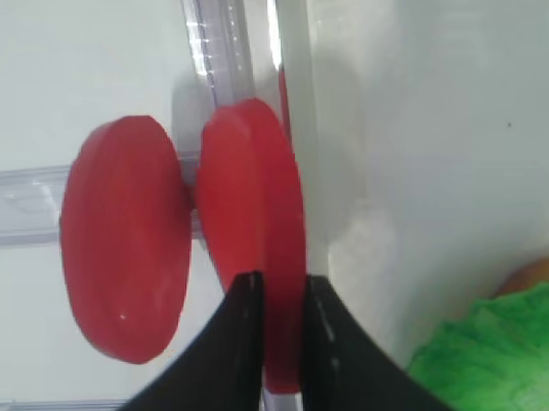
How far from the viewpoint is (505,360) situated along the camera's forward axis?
20.3cm

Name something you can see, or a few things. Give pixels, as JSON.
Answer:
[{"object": "red tomato slice", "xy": [257, 213]}]

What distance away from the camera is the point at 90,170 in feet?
0.452

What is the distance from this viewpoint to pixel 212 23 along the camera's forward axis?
182mm

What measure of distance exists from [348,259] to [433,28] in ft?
0.324

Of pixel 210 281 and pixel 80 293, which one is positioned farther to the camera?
pixel 210 281

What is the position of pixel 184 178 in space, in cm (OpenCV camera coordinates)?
(-3.6, -1.1, 20.4)

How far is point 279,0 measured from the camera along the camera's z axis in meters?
0.175

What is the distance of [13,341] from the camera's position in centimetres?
25.6

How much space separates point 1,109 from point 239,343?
0.560 ft

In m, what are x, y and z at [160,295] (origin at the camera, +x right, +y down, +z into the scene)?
(-0.038, 0.030, 0.170)

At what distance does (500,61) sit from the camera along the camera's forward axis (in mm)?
176

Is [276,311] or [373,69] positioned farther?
[373,69]

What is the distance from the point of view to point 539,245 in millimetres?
204

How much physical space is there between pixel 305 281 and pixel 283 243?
0.012 meters

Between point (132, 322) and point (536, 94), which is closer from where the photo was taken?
point (132, 322)

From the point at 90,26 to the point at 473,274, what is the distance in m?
0.183

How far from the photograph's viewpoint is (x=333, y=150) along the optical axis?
0.197 m
